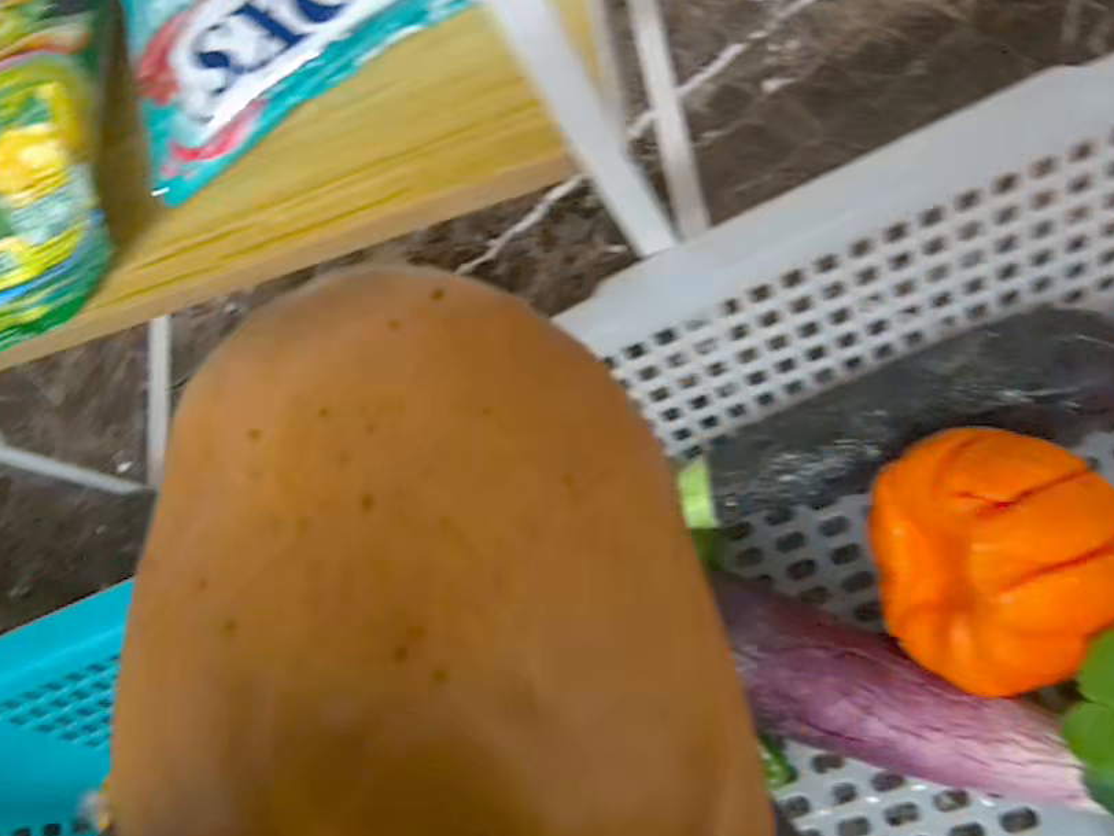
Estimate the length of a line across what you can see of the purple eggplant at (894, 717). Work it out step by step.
Physical span ≈ 3.1 cm
Endpoints: (874, 766), (916, 665)
Apparent span = √((916 − 874)² + (766 − 665)²) = 109 px
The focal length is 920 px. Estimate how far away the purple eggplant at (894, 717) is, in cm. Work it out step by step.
Depth = focal length × physical span / apparent span = 920 × 3.1 / 109 = 26.2 cm
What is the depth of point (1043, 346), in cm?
28.7
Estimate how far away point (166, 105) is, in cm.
28.5
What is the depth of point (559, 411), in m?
0.079
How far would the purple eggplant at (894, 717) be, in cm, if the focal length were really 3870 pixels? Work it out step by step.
Depth = focal length × physical span / apparent span = 3870 × 3.1 / 109 = 110.1 cm
